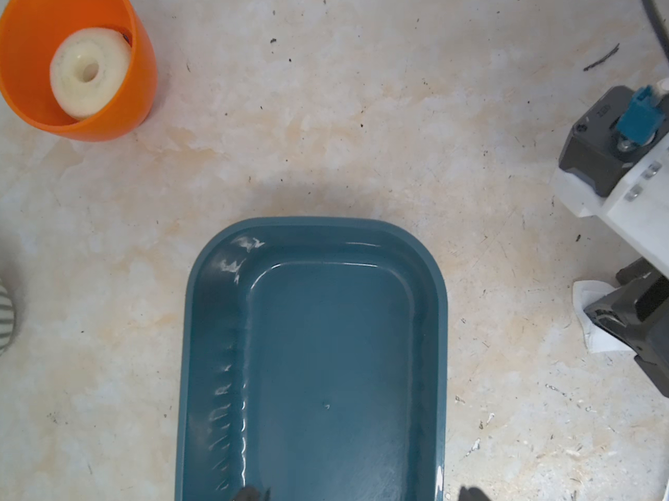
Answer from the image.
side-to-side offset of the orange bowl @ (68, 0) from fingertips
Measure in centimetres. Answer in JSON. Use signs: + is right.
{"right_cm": -20.6}

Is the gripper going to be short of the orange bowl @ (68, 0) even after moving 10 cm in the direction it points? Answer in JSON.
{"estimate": true}

